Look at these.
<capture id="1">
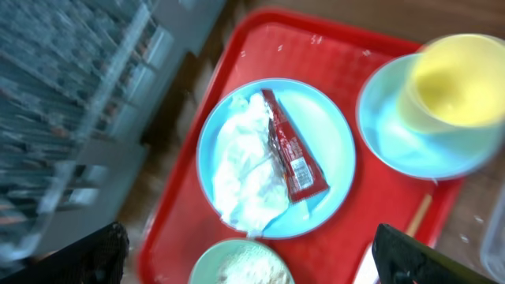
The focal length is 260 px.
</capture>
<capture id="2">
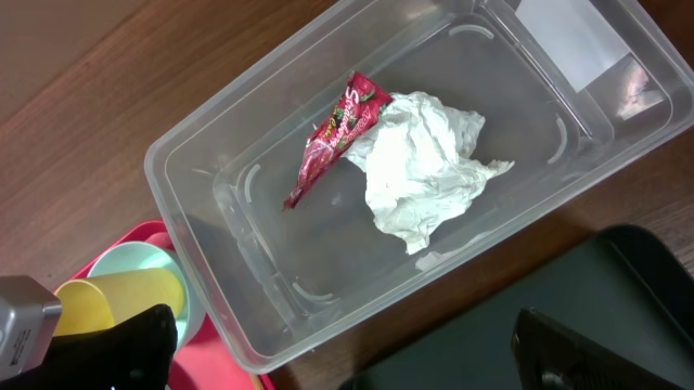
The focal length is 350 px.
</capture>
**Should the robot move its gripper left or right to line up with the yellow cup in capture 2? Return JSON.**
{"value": "left"}

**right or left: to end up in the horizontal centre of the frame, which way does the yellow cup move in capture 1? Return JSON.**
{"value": "left"}

